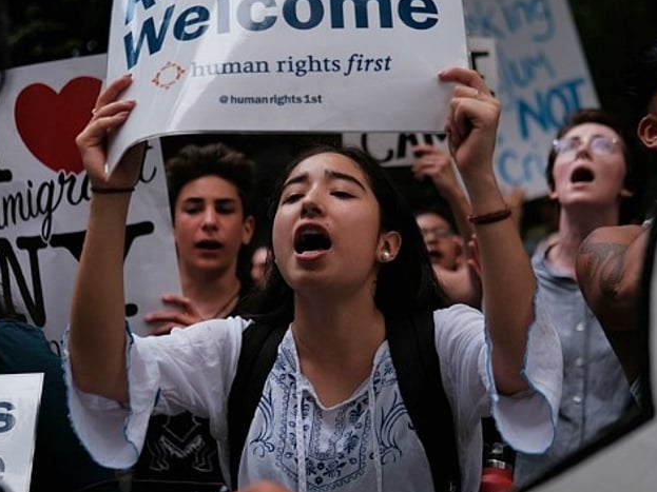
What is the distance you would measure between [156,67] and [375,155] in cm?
245

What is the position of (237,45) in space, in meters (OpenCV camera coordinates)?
(-0.20, -0.45, 2.90)

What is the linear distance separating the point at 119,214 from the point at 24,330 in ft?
1.52

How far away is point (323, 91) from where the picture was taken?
285 cm

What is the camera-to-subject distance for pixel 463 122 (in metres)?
2.74

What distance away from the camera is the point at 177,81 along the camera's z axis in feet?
9.41

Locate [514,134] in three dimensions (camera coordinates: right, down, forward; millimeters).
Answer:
(881, -530, 6144)

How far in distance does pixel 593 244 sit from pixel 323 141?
3.19 feet

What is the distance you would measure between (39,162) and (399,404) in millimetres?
1612

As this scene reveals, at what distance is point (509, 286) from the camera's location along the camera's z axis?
2.66 meters

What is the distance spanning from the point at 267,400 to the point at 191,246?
1491 millimetres

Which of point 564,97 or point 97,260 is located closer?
point 97,260

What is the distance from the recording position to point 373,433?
2.85 metres

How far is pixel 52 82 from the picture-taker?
3916 mm

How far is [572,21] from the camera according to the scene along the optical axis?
255 inches

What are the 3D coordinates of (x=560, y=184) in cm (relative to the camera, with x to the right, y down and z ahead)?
(81, -21, 454)

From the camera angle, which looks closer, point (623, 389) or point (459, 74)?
point (459, 74)

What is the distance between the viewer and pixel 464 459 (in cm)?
288

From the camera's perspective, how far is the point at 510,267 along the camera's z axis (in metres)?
2.67

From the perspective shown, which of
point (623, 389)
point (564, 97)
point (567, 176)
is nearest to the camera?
point (623, 389)

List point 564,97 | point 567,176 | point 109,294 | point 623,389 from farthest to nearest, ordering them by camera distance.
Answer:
1. point 564,97
2. point 567,176
3. point 623,389
4. point 109,294

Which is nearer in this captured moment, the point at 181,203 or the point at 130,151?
the point at 130,151

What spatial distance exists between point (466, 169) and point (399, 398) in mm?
542
